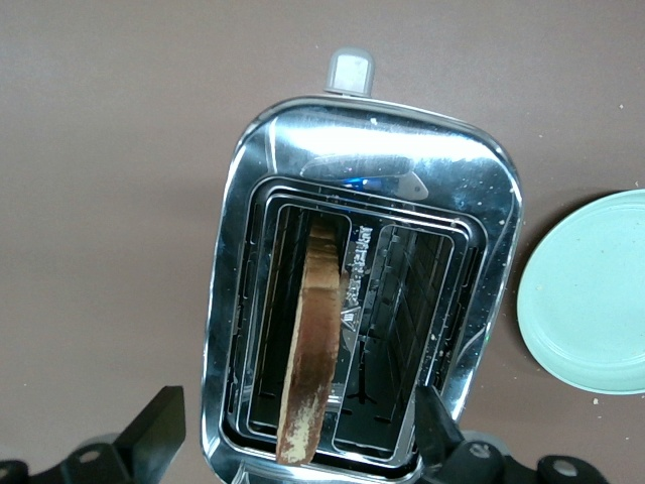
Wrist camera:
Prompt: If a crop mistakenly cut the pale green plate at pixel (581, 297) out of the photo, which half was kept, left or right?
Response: left

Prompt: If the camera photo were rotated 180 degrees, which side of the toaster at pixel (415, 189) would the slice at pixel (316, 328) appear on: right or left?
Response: right

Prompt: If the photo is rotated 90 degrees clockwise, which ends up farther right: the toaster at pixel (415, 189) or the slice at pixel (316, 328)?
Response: the toaster

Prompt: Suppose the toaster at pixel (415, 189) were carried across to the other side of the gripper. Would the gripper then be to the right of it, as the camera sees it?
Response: yes

